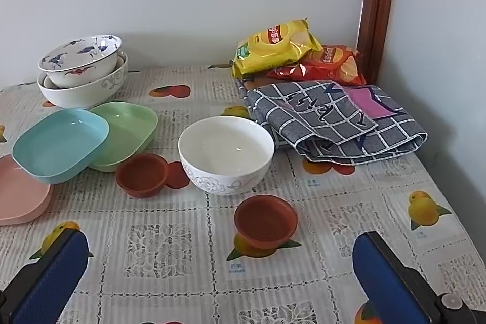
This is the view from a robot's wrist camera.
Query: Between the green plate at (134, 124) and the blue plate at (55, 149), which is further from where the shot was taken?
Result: The green plate
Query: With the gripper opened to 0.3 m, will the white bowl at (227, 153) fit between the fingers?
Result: Yes
